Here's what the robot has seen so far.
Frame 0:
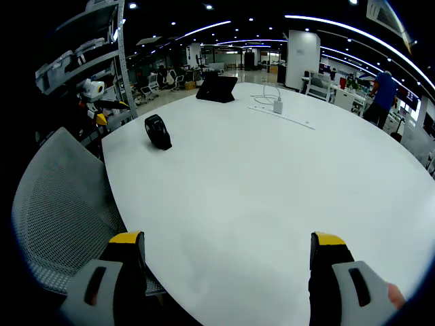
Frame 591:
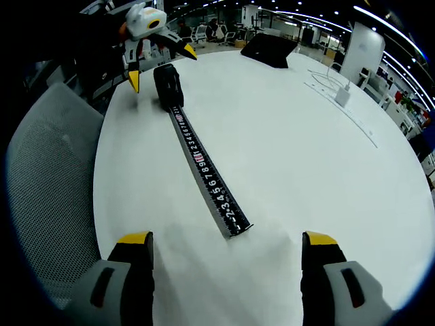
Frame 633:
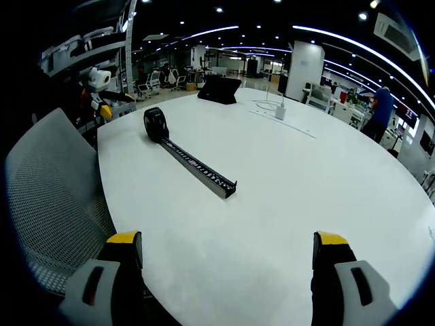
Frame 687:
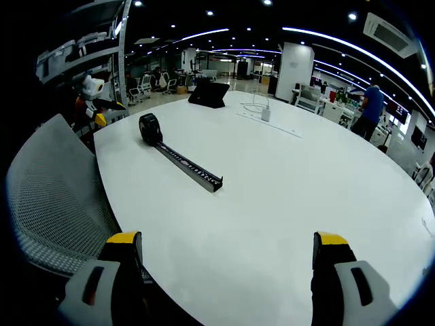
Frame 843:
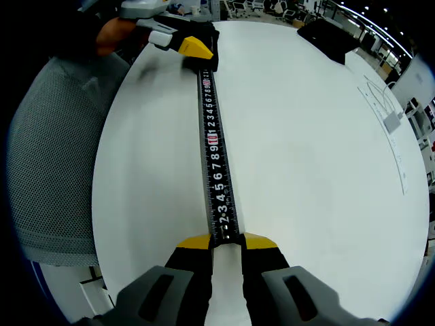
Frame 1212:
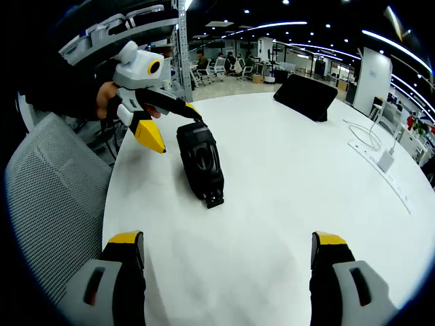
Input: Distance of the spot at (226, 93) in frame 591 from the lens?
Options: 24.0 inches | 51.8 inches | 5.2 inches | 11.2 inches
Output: 11.2 inches
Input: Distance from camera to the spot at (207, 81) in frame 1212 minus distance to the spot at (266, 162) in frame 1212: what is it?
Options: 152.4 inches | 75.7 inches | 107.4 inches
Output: 152.4 inches
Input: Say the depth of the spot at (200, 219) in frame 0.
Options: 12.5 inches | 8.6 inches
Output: 8.6 inches
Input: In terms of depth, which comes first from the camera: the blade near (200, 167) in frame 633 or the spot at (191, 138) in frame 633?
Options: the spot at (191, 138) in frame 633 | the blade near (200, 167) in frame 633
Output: the blade near (200, 167) in frame 633
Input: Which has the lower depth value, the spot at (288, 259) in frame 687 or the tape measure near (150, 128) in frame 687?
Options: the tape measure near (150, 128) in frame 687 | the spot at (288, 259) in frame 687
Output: the spot at (288, 259) in frame 687
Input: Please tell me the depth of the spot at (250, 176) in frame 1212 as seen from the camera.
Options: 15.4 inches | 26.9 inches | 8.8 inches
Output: 8.8 inches
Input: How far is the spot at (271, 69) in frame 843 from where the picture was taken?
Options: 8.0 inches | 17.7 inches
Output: 8.0 inches
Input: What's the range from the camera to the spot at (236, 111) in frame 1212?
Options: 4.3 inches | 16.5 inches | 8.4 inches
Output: 16.5 inches
